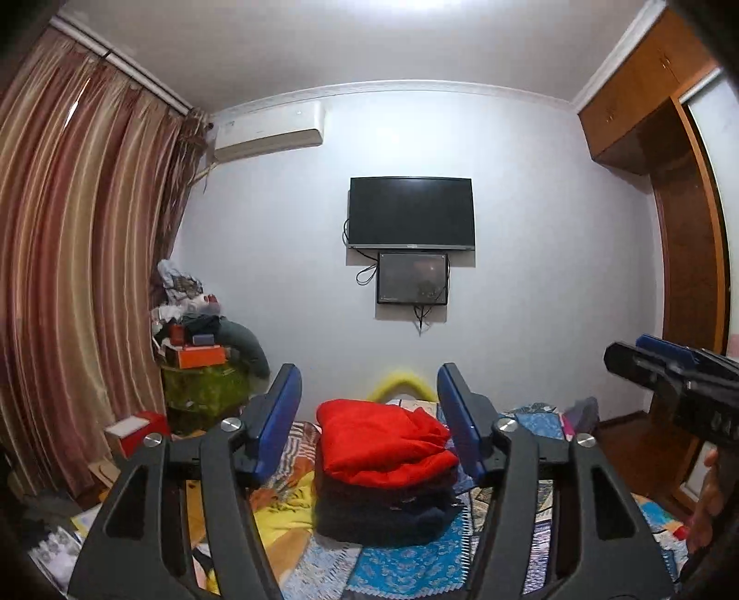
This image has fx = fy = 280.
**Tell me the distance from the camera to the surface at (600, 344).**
144 cm

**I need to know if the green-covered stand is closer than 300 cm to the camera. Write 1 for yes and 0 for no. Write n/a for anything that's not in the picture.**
1

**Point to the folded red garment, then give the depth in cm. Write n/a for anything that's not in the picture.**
(384, 439), 47 cm

